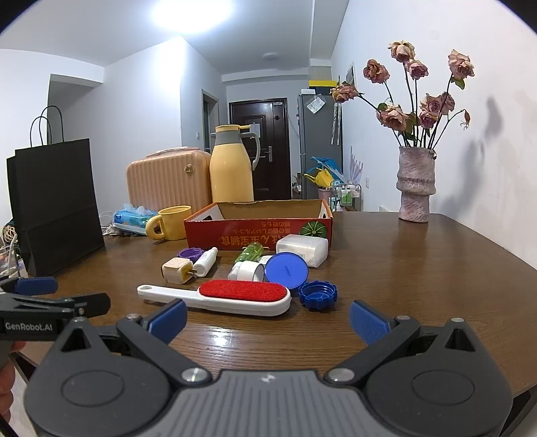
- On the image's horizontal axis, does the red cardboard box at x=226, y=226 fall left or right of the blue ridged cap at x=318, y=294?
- Left
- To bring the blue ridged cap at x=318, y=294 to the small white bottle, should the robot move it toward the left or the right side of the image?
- Left
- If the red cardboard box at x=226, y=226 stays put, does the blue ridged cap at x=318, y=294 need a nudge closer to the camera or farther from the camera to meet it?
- Farther
